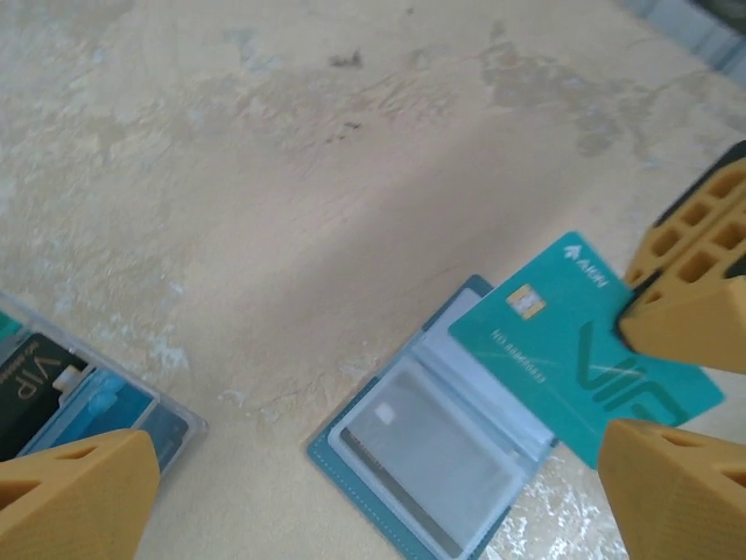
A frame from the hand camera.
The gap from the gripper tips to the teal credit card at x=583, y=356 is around 10 cm.
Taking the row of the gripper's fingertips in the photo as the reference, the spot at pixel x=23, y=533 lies below it.
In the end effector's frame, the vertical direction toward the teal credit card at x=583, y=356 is down.
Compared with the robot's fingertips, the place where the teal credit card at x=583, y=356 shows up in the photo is higher.
